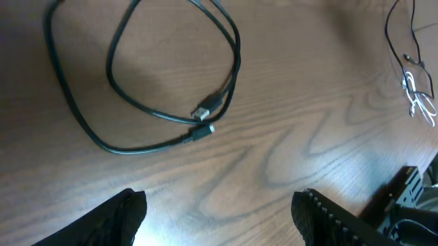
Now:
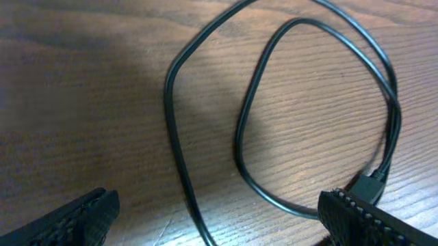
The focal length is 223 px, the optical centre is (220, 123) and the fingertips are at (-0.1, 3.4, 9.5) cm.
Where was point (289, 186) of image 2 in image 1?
[153, 99]
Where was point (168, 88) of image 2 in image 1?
[46, 20]
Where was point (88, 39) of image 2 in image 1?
out of view
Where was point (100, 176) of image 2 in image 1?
out of view
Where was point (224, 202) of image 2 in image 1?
[98, 104]
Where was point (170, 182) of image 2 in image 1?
[52, 86]
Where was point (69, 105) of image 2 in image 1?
out of view
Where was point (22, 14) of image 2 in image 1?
out of view
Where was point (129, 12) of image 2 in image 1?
out of view
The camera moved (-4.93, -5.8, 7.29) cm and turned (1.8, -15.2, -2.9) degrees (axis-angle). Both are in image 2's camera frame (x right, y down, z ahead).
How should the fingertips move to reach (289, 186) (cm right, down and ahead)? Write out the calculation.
Match in image 1: (153, 99)
Lens distortion: small
With the camera's turn undone = (153, 99) rotated by (-1.8, 15.2, 2.9) degrees = (215, 105)
Parallax in y = 105 - 186 = -81 px
Pixels from centre = 105 - 123 = -18 px
Depth = (focal length * move down - pixels from centre * move ahead) / parallax = (223 * (-5.8) - (-18) * 7.29) / (-81) = (-1293.4 - (-131.22)) / (-81) = -1162.18 / (-81) = 14.3 cm
Right of the camera = (x - centre x) * depth / focal length = (289 - 220) * 14.3 / 223 = 4.4 cm
Down from the camera = (y - centre y) * depth / focal length = (186 - 123) * 14.3 / 223 = 4.0 cm
From the fingertips = (right, down, depth) - fingertips = (4.4, 4.0, 14.3) - (-0.1, 3.4, 9.5) = (4.5, 0.6, 4.8) cm
Is that point where the fingertips would close? no
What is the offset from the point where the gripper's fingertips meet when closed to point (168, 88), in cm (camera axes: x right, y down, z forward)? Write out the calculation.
Match in image 1: (46, 20)
Lens distortion: small
With the camera's turn undone = (46, 20) rotated by (-1.8, 15.2, 2.9) degrees = (132, 36)
Parallax in y = 36 - 88 = -52 px
Pixels from centre = 36 - 123 = -87 px
Depth = (focal length * move down - pixels from centre * move ahead) / parallax = (223 * (-5.8) - (-87) * 7.29) / (-52) = (-1293.4 - (-634.23)) / (-52) = -659.17 / (-52) = 12.7 cm
Right of the camera = (x - centre x) * depth / focal length = (168 - 220) * 12.7 / 223 = -3.0 cm
Down from the camera = (y - centre y) * depth / focal length = (88 - 123) * 12.7 / 223 = -2.0 cm
From the fingertips = (right, down, depth) - fingertips = (-3.0, -2.0, 12.7) - (-0.1, 3.4, 9.5) = (-2.9, -5.4, 3.2) cm
Is that point where the fingertips would close? no
